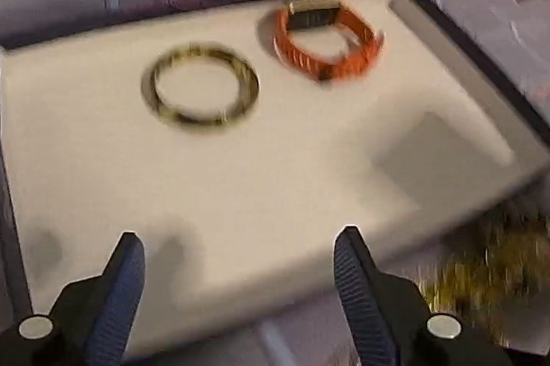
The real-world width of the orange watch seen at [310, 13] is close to 68 millimeters.
